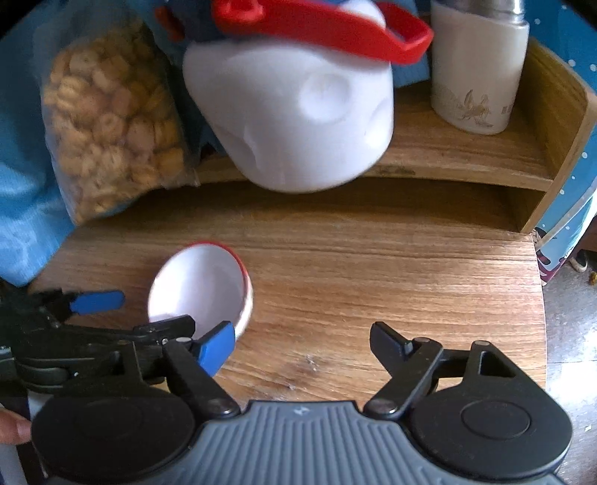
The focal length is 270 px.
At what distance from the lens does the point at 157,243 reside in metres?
0.268

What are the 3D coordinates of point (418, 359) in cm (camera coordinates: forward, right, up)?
(7.8, 3.7, -3.2)

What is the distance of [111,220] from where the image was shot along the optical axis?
12.43 inches

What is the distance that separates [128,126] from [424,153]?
202 mm

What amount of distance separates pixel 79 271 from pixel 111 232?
7.4 centimetres

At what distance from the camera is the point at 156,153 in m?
0.168

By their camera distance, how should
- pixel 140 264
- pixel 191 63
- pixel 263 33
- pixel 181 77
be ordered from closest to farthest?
1. pixel 263 33
2. pixel 191 63
3. pixel 181 77
4. pixel 140 264

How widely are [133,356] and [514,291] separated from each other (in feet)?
0.767

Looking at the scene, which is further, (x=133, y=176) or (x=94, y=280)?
(x=94, y=280)

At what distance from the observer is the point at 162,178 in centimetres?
17.5

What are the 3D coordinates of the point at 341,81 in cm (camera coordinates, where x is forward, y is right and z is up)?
(9.4, 1.6, 7.2)

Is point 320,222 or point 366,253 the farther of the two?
point 320,222

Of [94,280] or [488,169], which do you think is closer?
[488,169]

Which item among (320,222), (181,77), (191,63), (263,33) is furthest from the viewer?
(320,222)

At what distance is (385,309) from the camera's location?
0.185 m

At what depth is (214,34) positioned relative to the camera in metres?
0.081

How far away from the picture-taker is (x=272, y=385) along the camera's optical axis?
178mm

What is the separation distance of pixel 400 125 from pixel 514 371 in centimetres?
16.7

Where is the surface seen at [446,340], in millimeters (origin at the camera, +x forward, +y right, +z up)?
(163, 98, -56)

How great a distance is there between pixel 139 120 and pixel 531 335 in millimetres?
323

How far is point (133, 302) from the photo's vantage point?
9.47 inches

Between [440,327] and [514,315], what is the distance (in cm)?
6.2

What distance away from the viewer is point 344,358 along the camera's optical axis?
6.92 inches
